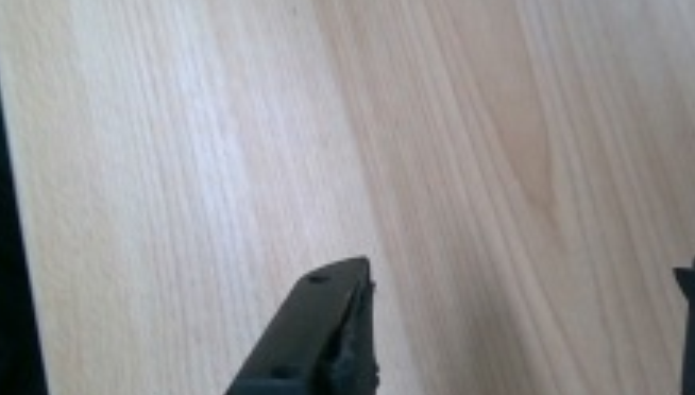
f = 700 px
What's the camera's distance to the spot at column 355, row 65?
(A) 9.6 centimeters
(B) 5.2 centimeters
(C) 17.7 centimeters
C
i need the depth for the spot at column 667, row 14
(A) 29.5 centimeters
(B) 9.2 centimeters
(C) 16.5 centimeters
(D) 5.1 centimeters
C
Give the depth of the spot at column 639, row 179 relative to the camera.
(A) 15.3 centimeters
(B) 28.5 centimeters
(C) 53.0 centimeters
A
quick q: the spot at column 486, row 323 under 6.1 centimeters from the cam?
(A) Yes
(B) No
B
